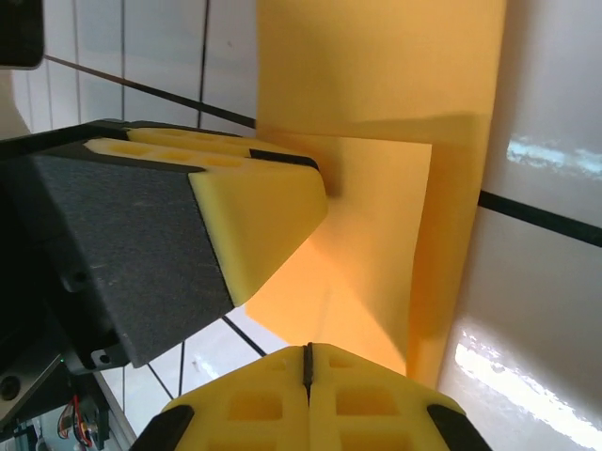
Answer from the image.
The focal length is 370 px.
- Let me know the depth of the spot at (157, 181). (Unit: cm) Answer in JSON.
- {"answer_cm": 8.1}
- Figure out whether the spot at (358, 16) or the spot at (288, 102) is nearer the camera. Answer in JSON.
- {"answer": "spot at (358, 16)"}
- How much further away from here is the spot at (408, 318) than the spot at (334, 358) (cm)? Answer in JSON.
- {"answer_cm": 3.2}
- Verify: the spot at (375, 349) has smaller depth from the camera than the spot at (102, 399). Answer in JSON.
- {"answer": true}
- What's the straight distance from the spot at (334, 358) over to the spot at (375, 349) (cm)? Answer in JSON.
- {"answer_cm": 4.8}
